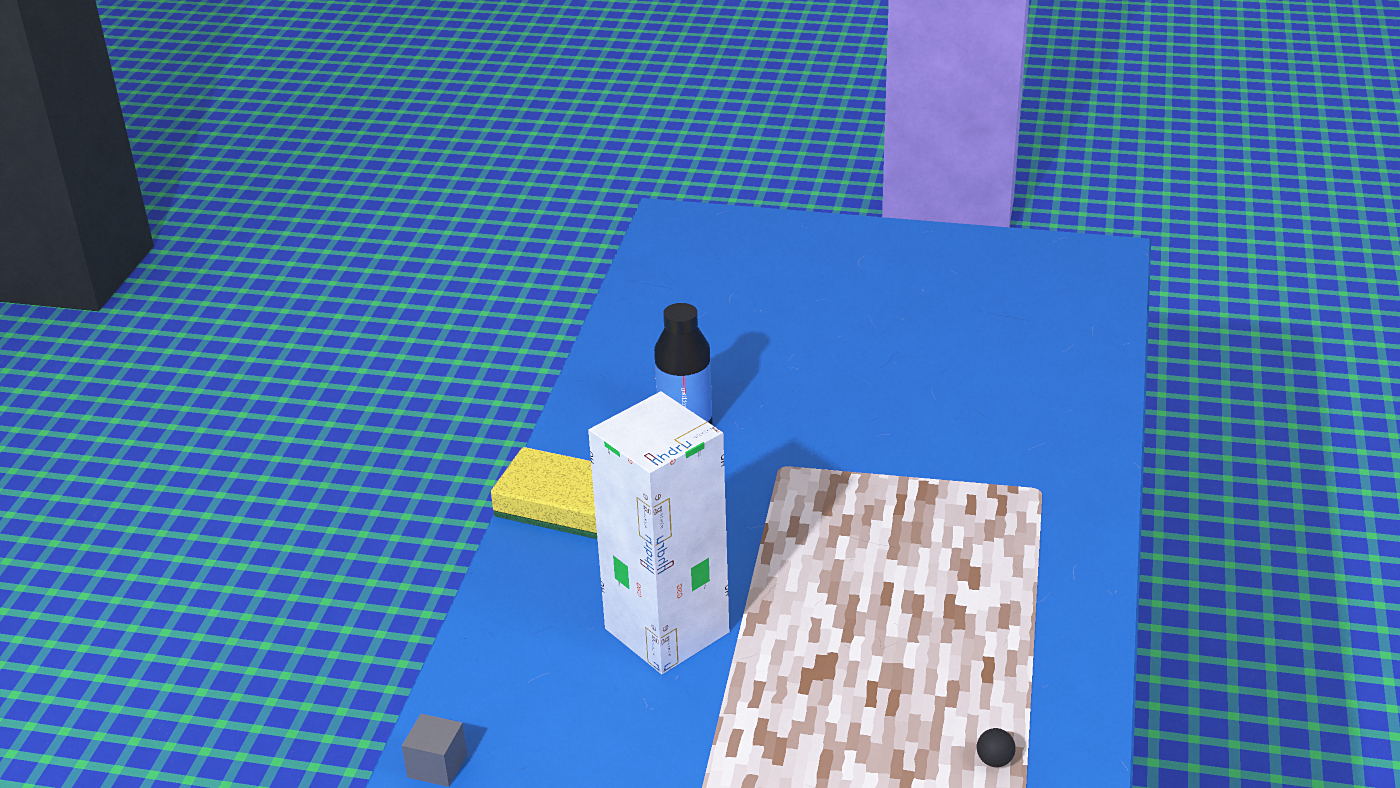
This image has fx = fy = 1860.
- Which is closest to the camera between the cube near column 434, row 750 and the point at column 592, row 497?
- The cube near column 434, row 750
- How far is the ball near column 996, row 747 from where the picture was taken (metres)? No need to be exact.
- Around 1.3 m
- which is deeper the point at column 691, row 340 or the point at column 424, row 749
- The point at column 691, row 340
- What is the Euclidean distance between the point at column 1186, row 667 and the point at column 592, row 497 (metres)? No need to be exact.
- Around 1.0 m
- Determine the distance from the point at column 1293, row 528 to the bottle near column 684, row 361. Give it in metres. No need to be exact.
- Around 1.2 m
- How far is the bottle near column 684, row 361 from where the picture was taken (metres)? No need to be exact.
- Around 1.6 m
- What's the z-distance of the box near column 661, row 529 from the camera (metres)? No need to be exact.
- Around 1.4 m
